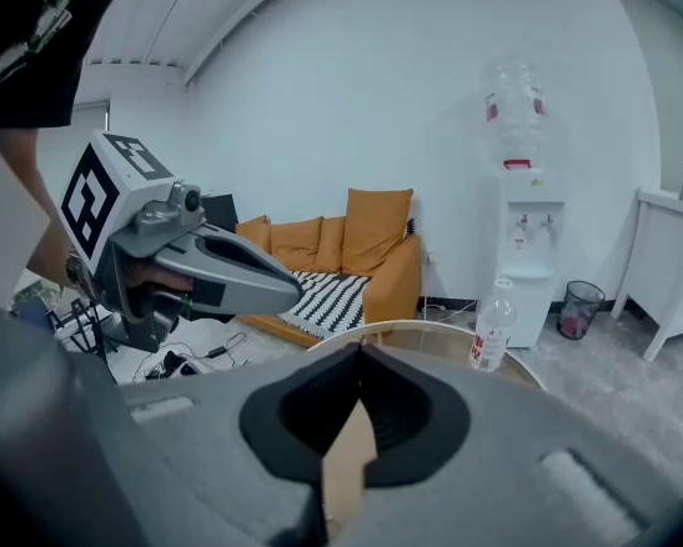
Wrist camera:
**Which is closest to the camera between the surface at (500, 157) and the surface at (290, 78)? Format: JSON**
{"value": "surface at (500, 157)"}

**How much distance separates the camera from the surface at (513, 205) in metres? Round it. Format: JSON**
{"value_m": 0.53}

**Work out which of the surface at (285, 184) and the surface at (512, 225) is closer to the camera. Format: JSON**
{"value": "surface at (512, 225)"}

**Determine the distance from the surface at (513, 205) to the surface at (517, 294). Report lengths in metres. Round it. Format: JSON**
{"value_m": 0.40}

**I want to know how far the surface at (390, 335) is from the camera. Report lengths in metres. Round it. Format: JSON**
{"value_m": 0.58}

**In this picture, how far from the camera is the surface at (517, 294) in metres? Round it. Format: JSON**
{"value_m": 0.65}

